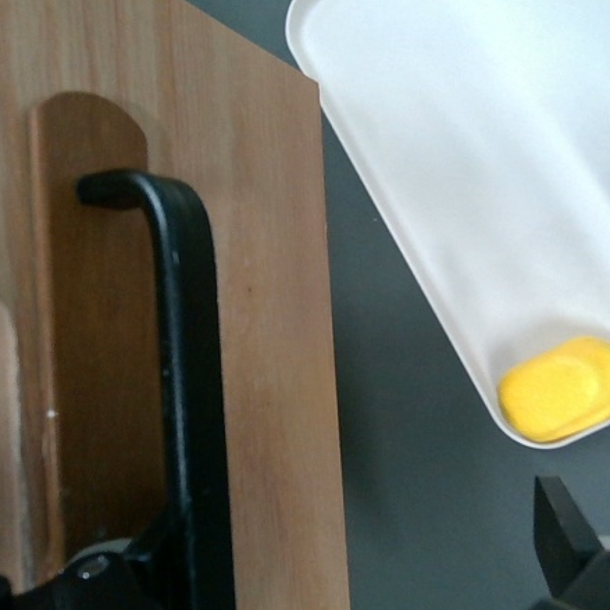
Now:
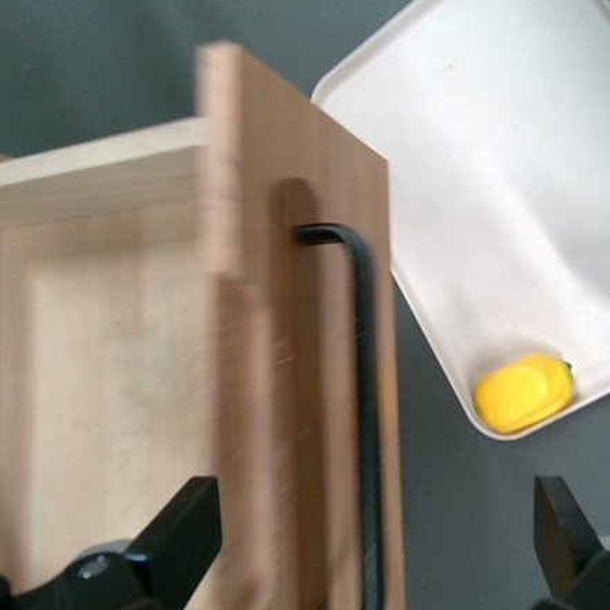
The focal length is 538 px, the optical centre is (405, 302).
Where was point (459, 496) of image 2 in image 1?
[484, 518]
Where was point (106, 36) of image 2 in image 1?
out of view
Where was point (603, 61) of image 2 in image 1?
out of view
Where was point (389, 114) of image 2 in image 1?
[383, 30]
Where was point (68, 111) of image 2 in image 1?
hidden
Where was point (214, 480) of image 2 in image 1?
on the gripper
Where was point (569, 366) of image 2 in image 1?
out of view
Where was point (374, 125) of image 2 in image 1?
[364, 46]
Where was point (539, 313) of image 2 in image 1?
[586, 283]
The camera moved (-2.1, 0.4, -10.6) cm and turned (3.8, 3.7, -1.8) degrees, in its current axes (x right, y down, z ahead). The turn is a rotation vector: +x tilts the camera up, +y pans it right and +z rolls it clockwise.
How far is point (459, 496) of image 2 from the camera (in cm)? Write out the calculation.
Same point in image 1: (484, 518)
Lens distortion: small
Corrected for the turn = (484, 518) rotated by (-3.8, -3.7, 1.8) degrees = (443, 561)
Disparity in y = 561 − 496 = 65 px
Pixels from centre = 561 − 302 = 259 px
Depth = (focal length × move down − pixels from centre × move ahead) ÷ disparity = (538 × 0.4 − 259 × (-10.6)) ÷ 65 = (215.2 − (-2745.4)) ÷ 65 = 2960.6 ÷ 65 = 45.5 cm
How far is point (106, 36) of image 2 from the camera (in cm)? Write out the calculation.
Same point in image 1: out of view, so can't triangulate
Depth by eye ≈ 65.8 cm
